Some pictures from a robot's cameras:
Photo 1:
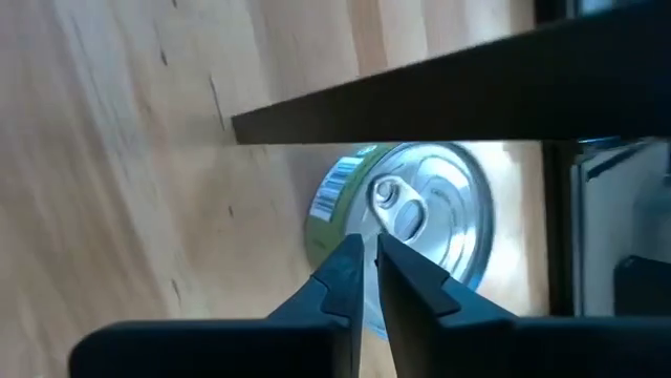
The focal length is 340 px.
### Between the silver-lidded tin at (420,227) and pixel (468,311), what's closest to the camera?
Pixel (468,311).

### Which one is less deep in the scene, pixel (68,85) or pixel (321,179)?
Pixel (68,85).

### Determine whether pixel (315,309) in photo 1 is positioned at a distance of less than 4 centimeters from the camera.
No.

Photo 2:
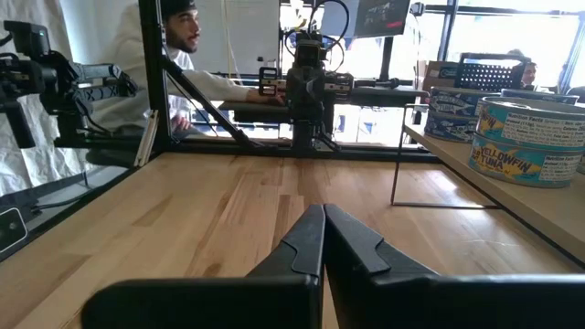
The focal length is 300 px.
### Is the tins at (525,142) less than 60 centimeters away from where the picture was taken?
Yes.

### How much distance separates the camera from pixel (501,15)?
317.4 centimeters.

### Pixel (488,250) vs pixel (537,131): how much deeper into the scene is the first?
17.6 centimeters.

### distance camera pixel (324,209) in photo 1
14.2 centimeters.

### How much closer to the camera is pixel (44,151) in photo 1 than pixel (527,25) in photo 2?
307.5 centimeters.

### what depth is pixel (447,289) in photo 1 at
6.9 centimeters.

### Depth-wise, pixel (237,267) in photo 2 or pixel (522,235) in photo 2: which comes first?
Pixel (237,267) in photo 2.

